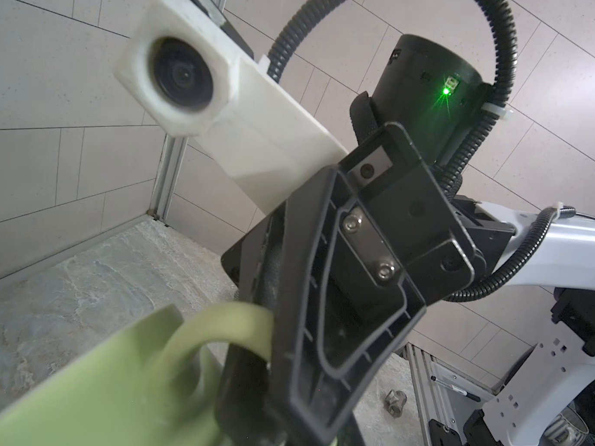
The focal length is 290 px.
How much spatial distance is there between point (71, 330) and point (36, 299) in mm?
70

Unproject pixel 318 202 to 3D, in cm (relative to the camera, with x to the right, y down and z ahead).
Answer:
(0.8, -0.6, 10.1)

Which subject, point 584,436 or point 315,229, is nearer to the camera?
point 315,229

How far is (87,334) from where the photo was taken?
419 mm

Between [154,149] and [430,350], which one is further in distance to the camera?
[430,350]

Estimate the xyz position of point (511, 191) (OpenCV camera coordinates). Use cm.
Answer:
(45.4, -6.1, 57.9)

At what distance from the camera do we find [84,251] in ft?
1.77

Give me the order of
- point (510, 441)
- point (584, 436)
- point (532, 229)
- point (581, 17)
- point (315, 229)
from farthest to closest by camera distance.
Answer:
point (584, 436) > point (581, 17) > point (510, 441) > point (532, 229) > point (315, 229)

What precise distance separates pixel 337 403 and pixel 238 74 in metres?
0.11

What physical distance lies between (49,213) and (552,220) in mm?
649

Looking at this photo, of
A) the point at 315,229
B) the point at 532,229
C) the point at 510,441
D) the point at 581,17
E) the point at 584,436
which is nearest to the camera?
the point at 315,229

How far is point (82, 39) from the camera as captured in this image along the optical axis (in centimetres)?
42.1

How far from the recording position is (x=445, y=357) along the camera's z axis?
0.72m

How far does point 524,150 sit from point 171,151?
744 mm

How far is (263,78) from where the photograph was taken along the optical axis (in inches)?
4.73

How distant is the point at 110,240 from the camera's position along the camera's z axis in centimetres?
59.0

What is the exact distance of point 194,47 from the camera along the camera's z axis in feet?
0.36

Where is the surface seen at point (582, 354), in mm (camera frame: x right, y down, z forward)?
(328, 141, 292)

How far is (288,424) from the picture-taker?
0.06 meters

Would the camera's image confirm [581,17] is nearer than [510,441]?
No

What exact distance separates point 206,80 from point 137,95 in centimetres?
2.5

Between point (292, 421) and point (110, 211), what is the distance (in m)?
0.67

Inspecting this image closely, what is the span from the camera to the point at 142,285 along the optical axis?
1.735ft
